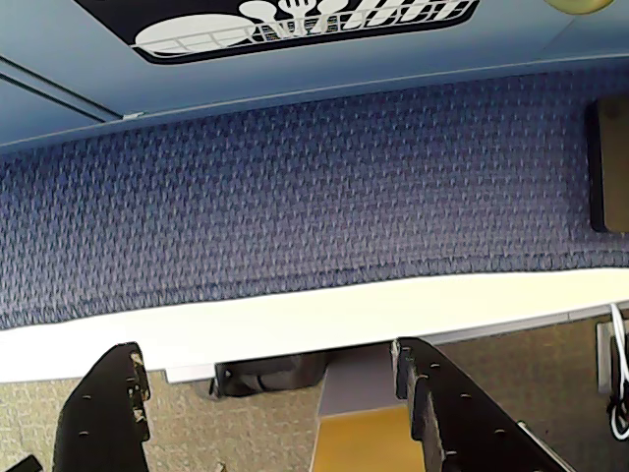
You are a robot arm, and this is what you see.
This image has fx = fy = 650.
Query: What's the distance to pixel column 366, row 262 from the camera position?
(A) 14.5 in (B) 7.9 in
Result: (A)
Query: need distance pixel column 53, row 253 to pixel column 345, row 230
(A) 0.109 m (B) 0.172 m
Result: (B)
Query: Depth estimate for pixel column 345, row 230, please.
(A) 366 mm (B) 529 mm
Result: (A)
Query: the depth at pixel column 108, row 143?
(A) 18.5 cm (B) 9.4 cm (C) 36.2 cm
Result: (C)
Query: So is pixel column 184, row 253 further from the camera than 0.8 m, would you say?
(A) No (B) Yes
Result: (A)
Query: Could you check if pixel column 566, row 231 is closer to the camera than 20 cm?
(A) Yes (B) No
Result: (B)
